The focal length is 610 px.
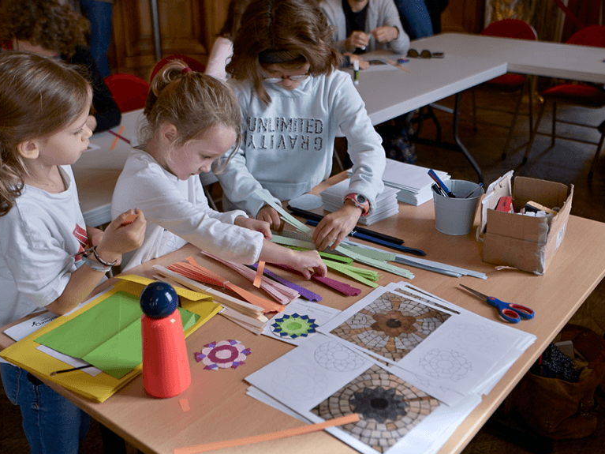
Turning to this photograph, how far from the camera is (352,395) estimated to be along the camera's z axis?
0.96m

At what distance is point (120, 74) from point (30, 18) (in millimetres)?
755

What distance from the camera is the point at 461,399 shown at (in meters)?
0.96

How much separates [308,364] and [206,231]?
1.41 feet

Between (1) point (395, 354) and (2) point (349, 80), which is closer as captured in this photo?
(1) point (395, 354)

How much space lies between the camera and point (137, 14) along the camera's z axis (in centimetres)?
545

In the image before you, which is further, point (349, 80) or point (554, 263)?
point (349, 80)

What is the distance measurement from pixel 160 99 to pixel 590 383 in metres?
1.47

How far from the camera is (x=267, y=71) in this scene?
169cm

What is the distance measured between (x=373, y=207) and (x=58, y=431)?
0.90 metres

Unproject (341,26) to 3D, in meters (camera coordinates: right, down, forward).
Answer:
(0.23, -1.18, 3.56)

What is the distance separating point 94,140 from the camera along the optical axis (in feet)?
7.38

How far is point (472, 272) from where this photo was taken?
1.33 m

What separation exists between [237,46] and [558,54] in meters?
2.32

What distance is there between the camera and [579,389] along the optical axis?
182 centimetres

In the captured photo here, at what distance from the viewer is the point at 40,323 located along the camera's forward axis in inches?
46.0

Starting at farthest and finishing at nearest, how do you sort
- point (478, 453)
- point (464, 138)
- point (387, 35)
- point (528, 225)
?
point (464, 138)
point (387, 35)
point (478, 453)
point (528, 225)

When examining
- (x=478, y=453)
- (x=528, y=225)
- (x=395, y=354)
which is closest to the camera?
(x=395, y=354)

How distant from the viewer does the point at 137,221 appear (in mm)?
1058

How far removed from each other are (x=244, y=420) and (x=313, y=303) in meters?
0.36

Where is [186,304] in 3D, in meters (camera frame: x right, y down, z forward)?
(-0.23, 0.16, 1.22)

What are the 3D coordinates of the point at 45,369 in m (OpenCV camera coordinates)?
(-0.44, 0.24, 1.02)

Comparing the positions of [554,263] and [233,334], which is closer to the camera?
[233,334]
